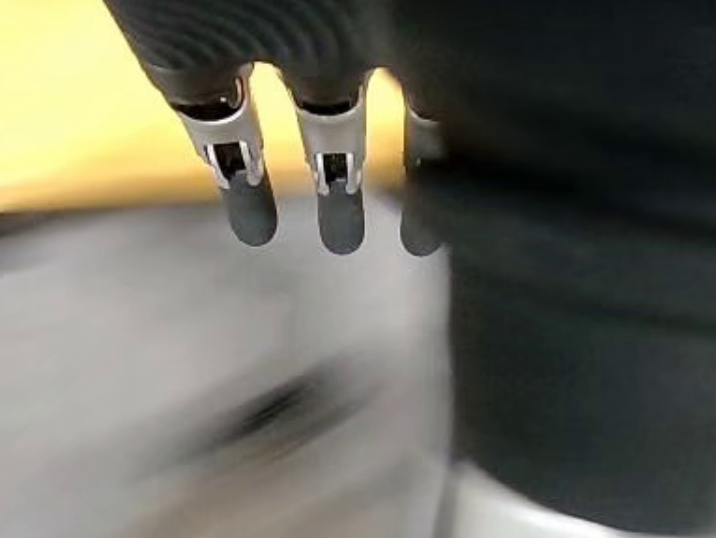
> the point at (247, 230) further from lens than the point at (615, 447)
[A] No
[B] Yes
[B] Yes
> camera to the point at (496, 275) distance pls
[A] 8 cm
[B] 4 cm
[A] 8 cm
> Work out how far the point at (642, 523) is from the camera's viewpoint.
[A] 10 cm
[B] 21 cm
[A] 10 cm
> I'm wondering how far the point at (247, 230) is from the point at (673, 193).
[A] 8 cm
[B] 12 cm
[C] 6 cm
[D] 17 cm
[B] 12 cm
